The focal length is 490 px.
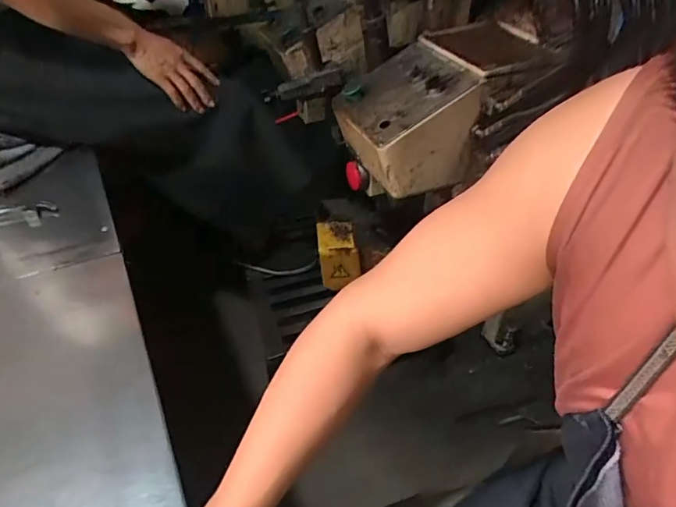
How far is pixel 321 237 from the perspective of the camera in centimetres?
127.1

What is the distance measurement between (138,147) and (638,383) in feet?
3.629

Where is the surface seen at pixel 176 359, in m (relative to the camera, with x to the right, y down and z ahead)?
(-0.400, 0.264, 1.211)

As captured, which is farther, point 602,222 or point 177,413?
point 177,413

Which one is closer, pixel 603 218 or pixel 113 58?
pixel 603 218

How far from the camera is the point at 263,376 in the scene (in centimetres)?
126.4

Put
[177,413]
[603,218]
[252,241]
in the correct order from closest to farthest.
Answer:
[603,218] → [177,413] → [252,241]

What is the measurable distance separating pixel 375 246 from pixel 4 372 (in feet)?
2.969

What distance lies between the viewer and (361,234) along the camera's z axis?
1322 millimetres

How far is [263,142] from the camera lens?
1.258 metres

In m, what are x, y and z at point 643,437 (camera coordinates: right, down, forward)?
(0.164, 0.099, 0.262)

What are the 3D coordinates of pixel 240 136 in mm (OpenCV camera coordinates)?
(-240, -288, 1199)

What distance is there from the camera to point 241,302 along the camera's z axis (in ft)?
4.271

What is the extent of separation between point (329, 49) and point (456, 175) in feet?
1.947

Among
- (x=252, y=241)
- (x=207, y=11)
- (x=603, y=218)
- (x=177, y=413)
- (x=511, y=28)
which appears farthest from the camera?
(x=207, y=11)

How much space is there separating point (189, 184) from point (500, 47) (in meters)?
0.799

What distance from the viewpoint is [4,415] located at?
0.542 m

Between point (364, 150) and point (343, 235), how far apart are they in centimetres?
34.7

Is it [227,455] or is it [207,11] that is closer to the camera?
[227,455]

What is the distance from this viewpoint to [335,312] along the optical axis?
1.339ft

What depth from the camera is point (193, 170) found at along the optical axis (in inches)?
48.40

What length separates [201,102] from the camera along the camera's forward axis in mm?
1016

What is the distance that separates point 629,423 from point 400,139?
671 mm
